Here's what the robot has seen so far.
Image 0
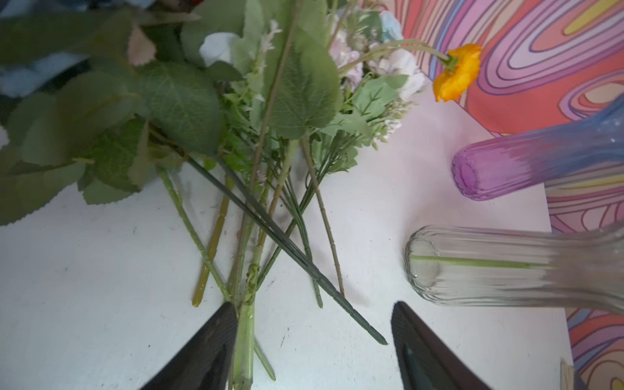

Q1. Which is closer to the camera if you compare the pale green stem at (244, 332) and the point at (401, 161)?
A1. The pale green stem at (244, 332).

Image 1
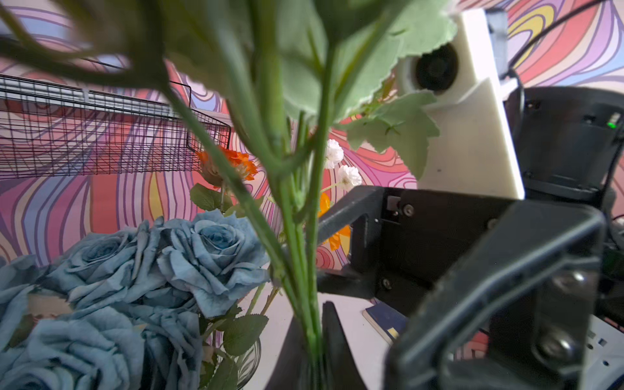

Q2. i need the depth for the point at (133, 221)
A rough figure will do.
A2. About 20 inches.

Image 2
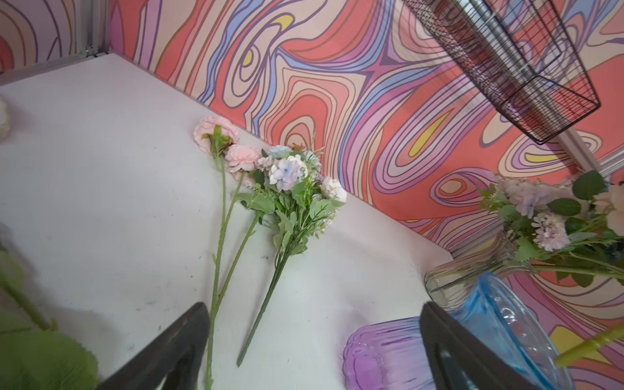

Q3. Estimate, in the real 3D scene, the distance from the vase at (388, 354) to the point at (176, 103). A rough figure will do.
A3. About 22 inches.

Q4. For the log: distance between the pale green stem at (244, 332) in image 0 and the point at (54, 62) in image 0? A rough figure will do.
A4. About 8 inches.

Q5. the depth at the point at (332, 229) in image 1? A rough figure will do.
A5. About 5 inches.

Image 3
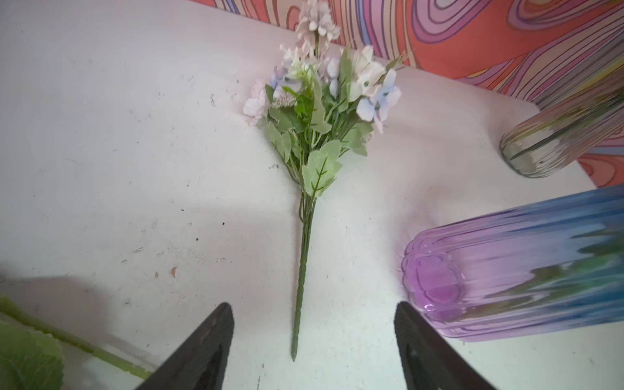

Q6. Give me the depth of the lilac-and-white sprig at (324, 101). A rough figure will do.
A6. About 8 inches.

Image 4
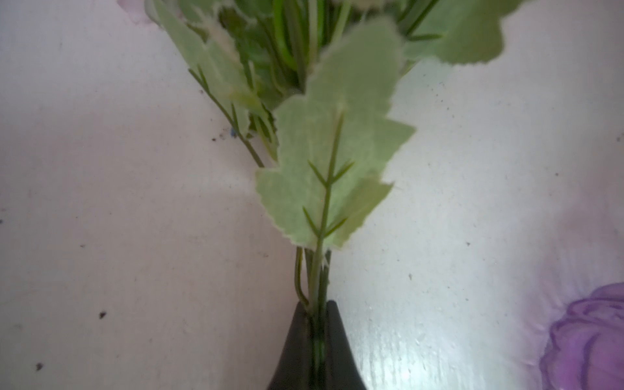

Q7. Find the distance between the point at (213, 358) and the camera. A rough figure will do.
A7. About 4 inches.

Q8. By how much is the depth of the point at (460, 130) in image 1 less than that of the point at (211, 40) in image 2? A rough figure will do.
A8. 14 inches.

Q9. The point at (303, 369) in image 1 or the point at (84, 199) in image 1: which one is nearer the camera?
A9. The point at (303, 369) in image 1.

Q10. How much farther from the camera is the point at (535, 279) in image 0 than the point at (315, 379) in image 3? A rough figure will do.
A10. 1 inch.

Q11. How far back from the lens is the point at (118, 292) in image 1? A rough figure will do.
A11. About 6 inches.

